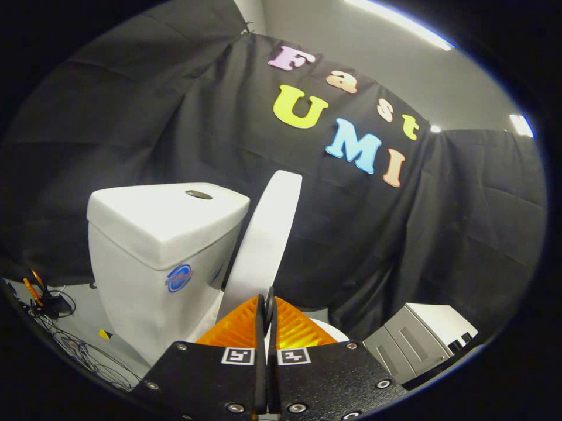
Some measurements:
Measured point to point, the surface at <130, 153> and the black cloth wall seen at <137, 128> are 15.1 cm apart.
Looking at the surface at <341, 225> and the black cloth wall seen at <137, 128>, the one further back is the surface at <341, 225>.
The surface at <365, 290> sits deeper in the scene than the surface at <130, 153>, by 50.0 cm.
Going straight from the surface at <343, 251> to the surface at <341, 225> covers 20.7 cm.
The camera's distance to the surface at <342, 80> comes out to 107.7 cm.
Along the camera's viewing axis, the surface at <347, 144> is 112.0 cm out.
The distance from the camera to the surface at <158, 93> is 67.0 cm.
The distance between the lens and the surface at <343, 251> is 119.0 cm.
